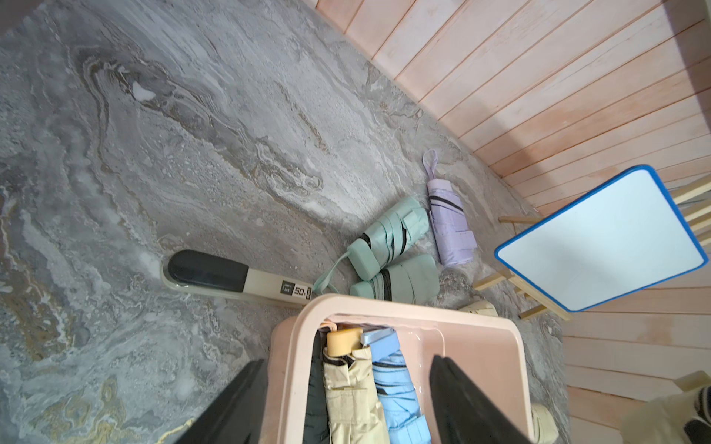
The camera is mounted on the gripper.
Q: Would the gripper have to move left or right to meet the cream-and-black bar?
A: I'd say left.
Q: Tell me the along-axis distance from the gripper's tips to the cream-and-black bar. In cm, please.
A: Looks like 11.3 cm.
